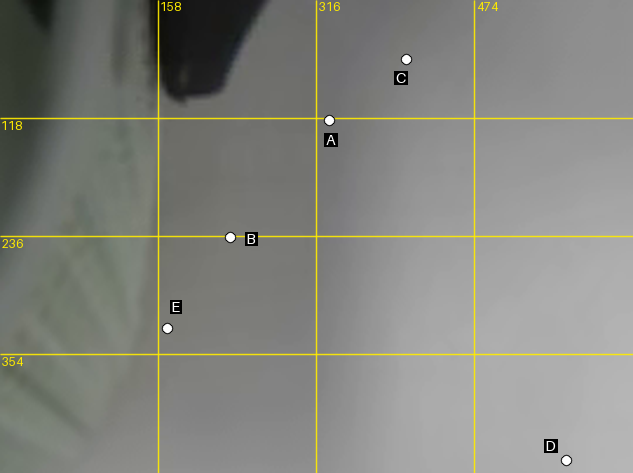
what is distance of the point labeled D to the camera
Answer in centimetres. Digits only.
16.0
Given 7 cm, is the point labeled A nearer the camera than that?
Nope
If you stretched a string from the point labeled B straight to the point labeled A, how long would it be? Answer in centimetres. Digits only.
2.2
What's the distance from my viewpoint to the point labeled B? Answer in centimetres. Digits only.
16.8
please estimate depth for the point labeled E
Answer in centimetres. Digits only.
16.5
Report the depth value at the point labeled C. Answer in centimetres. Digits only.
17.3
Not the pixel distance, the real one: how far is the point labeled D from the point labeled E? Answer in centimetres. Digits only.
5.8
